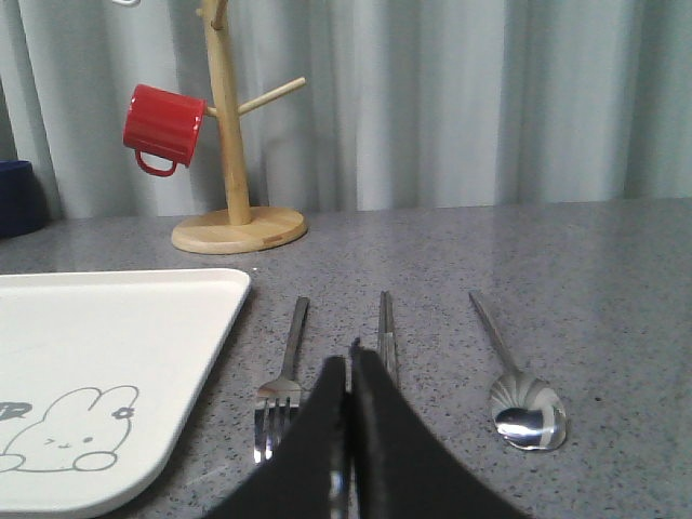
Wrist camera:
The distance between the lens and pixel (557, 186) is 67.4 centimetres.
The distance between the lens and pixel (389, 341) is 35.8 centimetres.
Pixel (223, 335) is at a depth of 35.2 centimetres.
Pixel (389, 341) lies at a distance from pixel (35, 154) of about 56.3 centimetres.
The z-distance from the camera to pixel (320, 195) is 69.4 centimetres.
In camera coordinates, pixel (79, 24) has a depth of 63.6 centimetres.
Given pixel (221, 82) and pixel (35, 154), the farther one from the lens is pixel (35, 154).
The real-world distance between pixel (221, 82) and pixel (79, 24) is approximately 23.0 centimetres.
